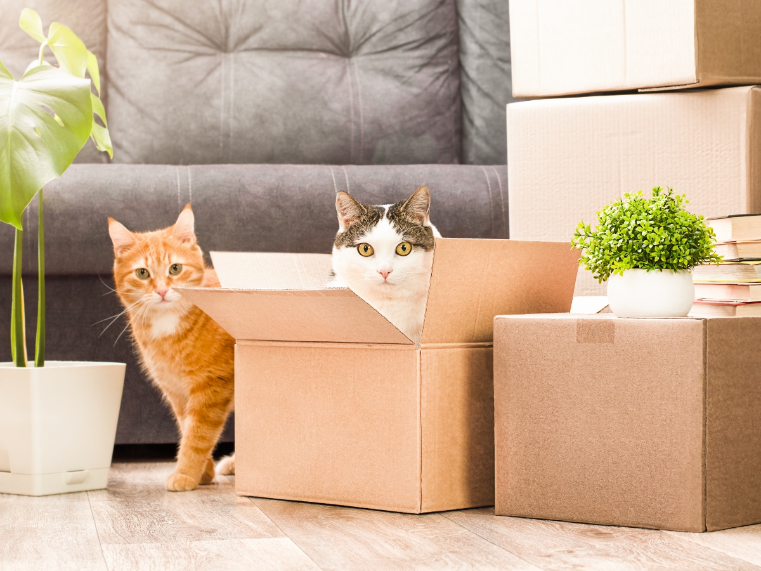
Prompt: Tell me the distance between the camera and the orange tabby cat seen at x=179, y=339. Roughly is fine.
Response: approx. 5 ft

